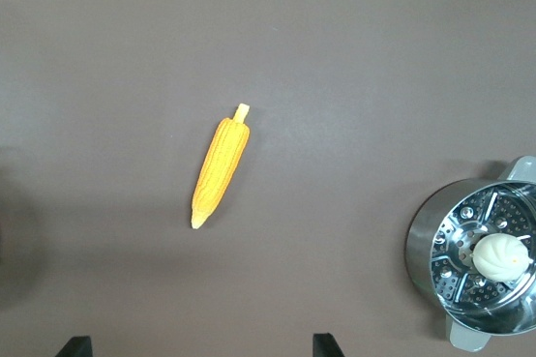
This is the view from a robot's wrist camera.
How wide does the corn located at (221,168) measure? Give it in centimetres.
Roughly 5.1 cm
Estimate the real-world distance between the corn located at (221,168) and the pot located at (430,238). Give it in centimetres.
Roughly 33.7 cm
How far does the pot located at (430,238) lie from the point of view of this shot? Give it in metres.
Roughly 0.568 m
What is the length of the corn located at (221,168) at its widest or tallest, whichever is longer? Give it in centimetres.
Roughly 21.3 cm
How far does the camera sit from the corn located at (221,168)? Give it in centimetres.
Roughly 58.0 cm
